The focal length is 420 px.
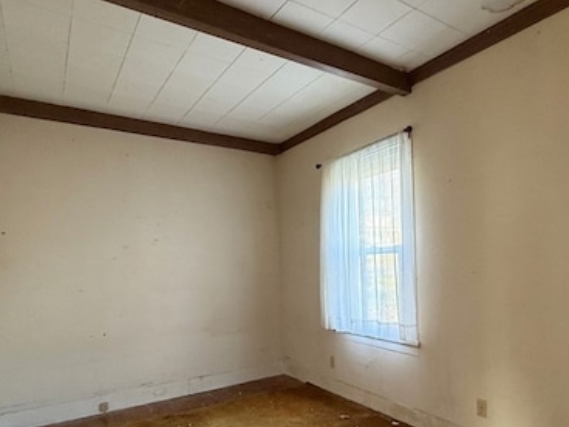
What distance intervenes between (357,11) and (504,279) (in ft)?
5.54

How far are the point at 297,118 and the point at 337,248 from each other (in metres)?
1.26

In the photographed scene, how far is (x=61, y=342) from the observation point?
3573 mm

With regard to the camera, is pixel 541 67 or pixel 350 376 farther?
pixel 350 376

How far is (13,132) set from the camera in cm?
367

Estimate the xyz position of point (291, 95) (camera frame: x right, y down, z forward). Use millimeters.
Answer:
(85, -903, 3464)

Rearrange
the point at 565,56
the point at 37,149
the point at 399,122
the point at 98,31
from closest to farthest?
the point at 565,56 → the point at 98,31 → the point at 399,122 → the point at 37,149

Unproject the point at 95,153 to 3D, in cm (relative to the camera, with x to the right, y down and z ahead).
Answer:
(-159, -47, 392)

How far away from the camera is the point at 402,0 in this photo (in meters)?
2.24

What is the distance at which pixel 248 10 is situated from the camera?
2.40 meters

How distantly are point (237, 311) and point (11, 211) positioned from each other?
2.07 m

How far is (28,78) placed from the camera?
3.27 meters

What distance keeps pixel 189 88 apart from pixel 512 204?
7.99 feet

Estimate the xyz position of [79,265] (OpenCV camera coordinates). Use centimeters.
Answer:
(-171, 47, 374)

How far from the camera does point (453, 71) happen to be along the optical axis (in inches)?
107

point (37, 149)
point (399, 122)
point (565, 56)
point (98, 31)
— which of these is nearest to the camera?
point (565, 56)

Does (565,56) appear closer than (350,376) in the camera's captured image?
Yes

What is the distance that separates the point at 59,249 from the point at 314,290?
2.23m

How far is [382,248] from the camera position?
125 inches

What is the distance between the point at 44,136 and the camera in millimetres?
3760

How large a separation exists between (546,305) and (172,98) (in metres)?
3.05

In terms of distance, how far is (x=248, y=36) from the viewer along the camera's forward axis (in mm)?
2416

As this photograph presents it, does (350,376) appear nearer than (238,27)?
No
